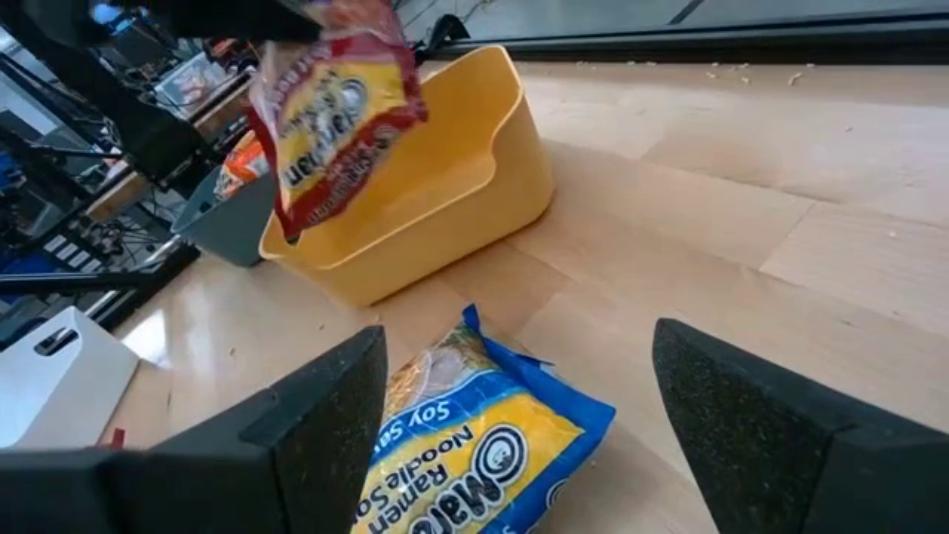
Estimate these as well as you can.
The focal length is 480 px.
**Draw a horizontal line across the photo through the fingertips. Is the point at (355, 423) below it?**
Yes.

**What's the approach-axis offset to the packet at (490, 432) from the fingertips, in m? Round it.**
Along the tool axis, the packet at (490, 432) sits beyond the tool tip by 0.06 m.

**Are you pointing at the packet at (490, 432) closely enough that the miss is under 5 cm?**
No.

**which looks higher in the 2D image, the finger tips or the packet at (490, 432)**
In the 2D image, the finger tips appear higher than the packet at (490, 432).

